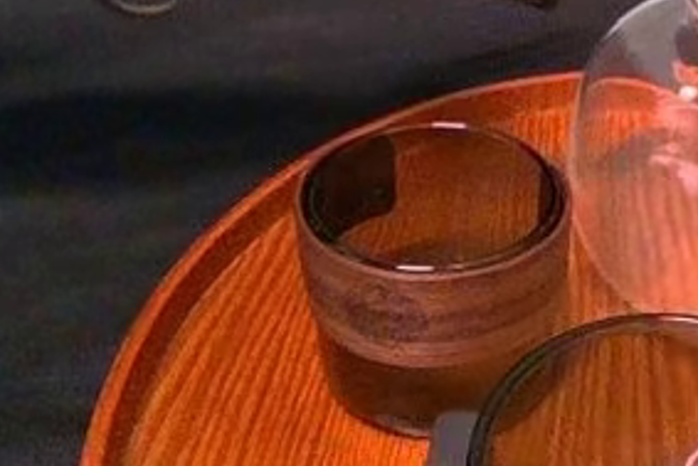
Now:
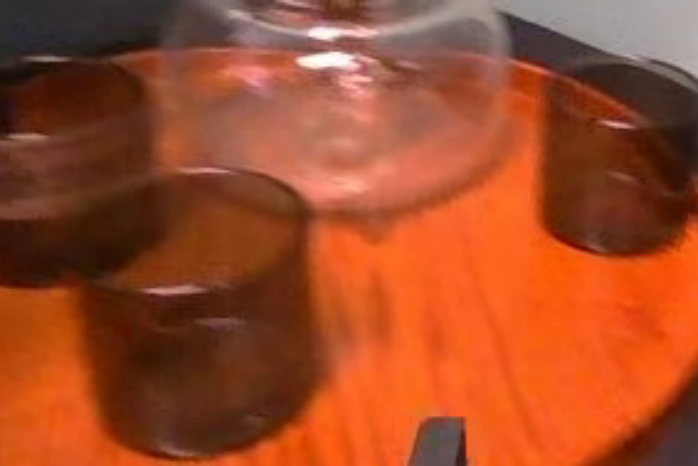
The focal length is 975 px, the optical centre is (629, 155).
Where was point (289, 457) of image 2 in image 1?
out of view
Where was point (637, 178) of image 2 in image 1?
out of view
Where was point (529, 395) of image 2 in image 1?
out of view
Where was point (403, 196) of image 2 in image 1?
out of view
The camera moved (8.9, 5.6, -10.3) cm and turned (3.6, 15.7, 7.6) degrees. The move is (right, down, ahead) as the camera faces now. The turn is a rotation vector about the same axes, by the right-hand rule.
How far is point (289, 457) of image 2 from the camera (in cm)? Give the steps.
Same point in image 1: out of view, so can't triangulate
Depth by eye ~ 27.4 cm
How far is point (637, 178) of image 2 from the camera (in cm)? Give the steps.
Same point in image 1: out of view, so can't triangulate
Depth by eye ~ 36.3 cm
